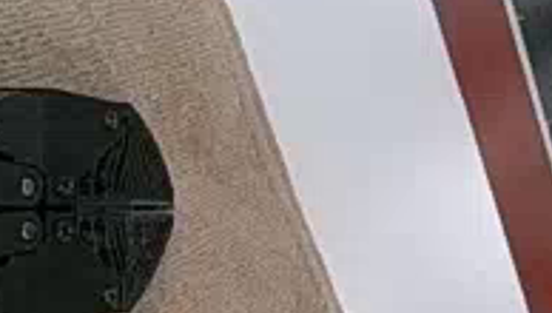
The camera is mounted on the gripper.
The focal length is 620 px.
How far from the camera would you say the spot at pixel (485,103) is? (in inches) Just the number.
93.0
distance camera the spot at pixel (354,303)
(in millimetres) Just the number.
301
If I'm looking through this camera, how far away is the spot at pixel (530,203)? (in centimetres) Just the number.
249.3
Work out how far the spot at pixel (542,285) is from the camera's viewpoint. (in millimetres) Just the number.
2420
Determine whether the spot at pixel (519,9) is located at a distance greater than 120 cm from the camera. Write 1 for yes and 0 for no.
1
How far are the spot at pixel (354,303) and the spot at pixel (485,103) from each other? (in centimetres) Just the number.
222.4
